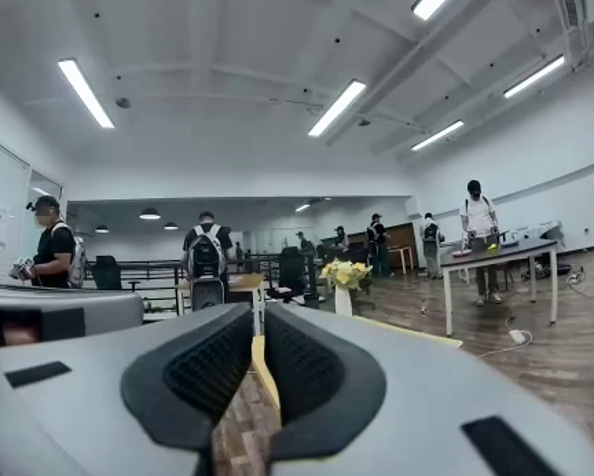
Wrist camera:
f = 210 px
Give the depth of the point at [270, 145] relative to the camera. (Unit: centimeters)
roughly 397.6 cm
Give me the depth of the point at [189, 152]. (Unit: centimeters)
roughly 324.2 cm
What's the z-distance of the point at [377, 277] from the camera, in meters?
roughly 5.626 m
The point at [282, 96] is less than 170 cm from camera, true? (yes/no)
no
